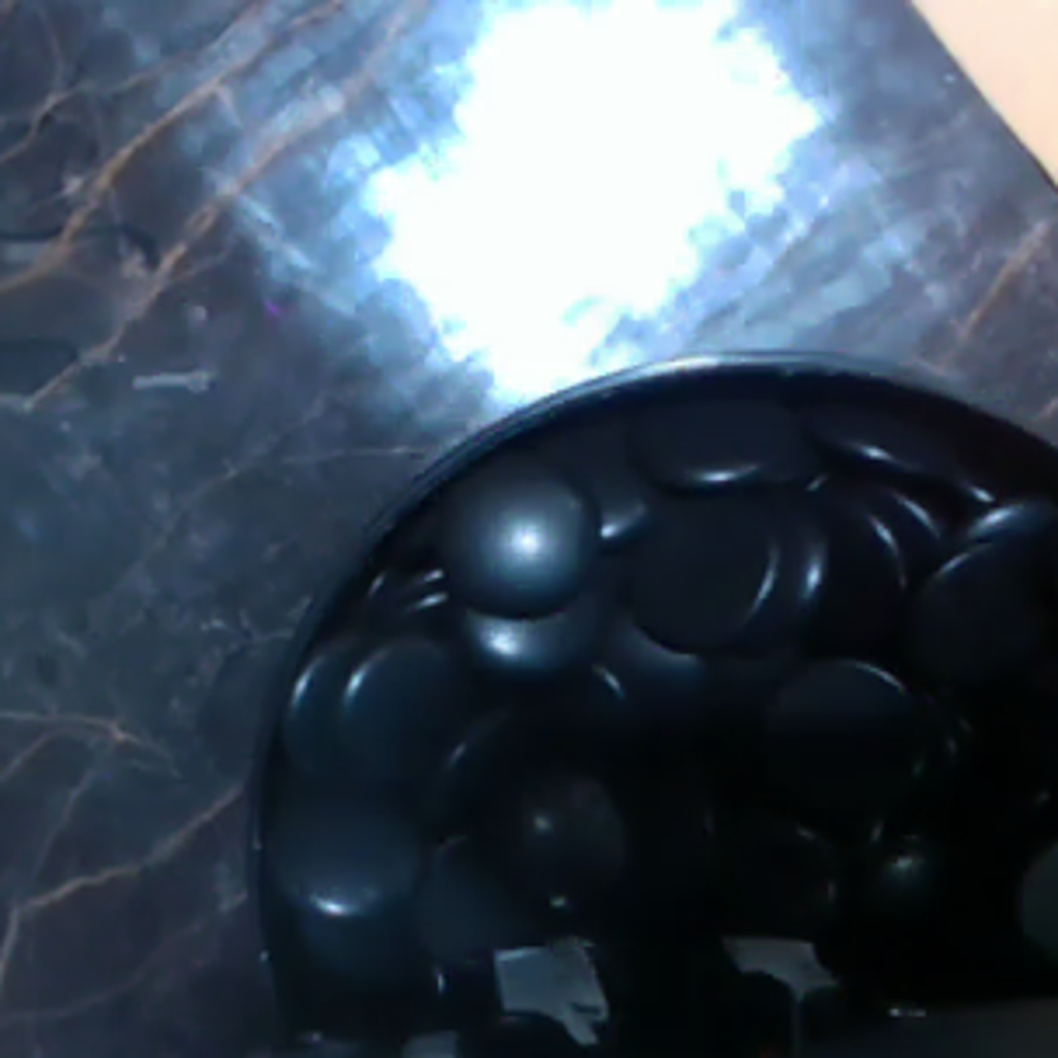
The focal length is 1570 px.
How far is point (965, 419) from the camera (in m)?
0.194
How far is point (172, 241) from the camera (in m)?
0.249
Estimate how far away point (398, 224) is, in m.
0.245
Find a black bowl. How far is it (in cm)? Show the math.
Pixel: (760, 656)
Opposite edges: (755, 359), (774, 933)
Span in the image = sqrt((774 - 755)**2 + (933 - 359)**2) = 574 px
Real span ~ 7.5 cm
Depth = focal length * real span / span in the image = 1570 * 7.5 / 574 = 20.5 cm
